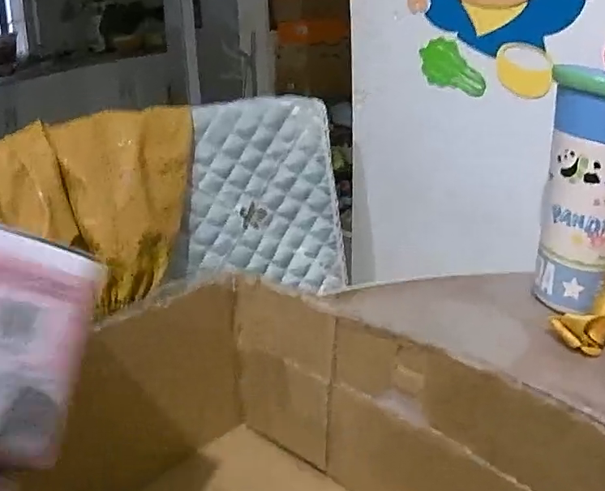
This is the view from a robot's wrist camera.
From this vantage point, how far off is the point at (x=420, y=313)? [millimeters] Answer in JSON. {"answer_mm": 471}
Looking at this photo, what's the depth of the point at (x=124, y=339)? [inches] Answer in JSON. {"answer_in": 10.5}
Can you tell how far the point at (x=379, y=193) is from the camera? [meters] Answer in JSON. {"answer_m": 0.741}
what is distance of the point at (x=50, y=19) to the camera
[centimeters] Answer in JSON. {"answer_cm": 374.7}
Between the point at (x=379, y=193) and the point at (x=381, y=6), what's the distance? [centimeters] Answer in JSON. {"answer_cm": 22.9}
